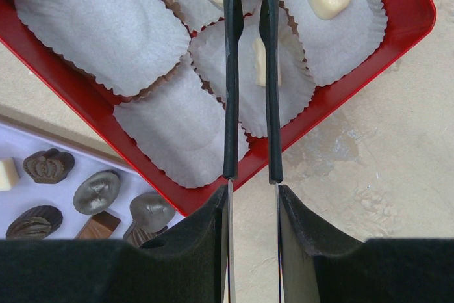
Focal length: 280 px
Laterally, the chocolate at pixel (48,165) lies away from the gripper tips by 14.2 centimeters to the left.
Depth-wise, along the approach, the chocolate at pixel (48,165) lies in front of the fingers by 3.6 centimeters.
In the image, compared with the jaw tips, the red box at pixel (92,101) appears higher.
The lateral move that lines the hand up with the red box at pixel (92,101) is 9.9 centimeters to the left.
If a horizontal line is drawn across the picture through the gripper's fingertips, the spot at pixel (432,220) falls below it.
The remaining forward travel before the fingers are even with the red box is 5.4 centimeters.
